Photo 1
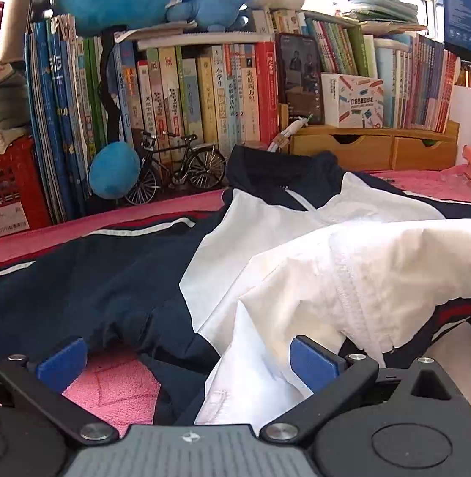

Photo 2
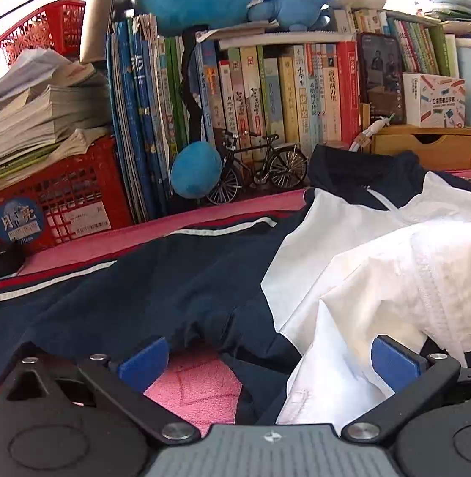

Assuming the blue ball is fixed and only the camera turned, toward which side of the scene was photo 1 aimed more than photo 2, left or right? Right
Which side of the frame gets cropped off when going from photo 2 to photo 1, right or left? Left
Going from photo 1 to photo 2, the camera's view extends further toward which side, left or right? Left
